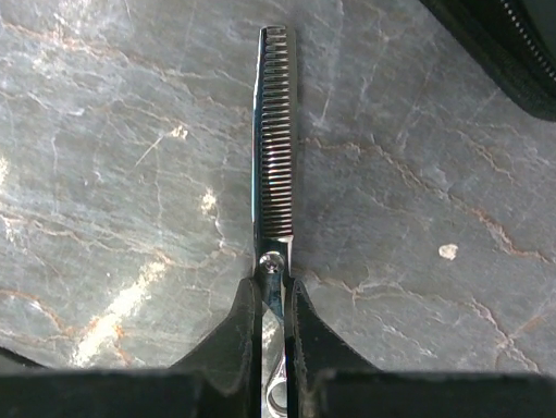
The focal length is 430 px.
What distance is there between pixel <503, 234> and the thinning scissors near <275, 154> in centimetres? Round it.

The distance is about 8 centimeters.

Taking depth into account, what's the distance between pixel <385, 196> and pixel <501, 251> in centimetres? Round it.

Somewhere around 5 centimeters.

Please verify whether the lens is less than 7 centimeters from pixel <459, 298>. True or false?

false

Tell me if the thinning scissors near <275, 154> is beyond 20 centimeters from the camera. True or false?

false

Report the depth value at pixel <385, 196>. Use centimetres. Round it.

Around 14 centimeters.

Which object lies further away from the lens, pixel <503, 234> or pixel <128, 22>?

Pixel <503, 234> is more distant.

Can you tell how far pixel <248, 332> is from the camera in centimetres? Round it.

Somewhere near 10 centimeters.

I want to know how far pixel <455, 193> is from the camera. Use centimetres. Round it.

About 14 centimeters.

